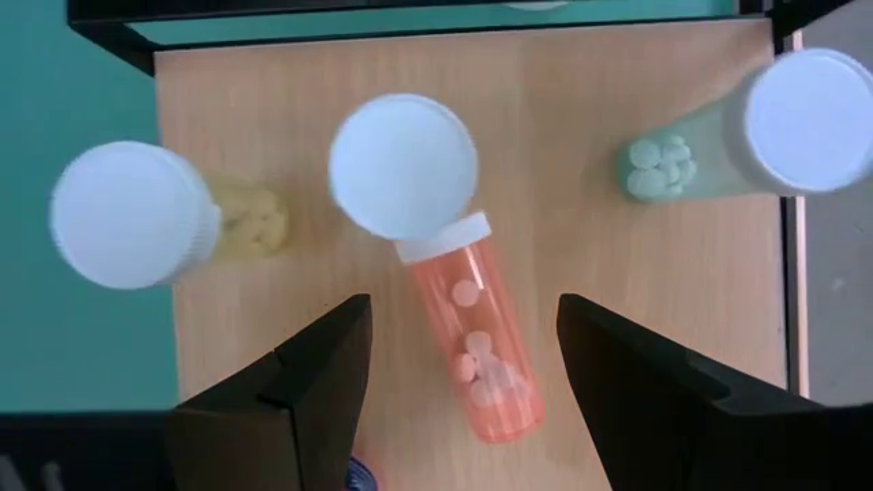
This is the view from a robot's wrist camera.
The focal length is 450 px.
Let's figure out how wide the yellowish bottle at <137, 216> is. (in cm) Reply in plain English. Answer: 2.3 cm wide.
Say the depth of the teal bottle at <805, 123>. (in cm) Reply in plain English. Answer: 8.0 cm.
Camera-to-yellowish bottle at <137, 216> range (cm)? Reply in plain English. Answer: I'd say 7.7 cm.
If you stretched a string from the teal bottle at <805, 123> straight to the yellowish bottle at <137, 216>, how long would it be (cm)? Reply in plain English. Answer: 12.1 cm or so.
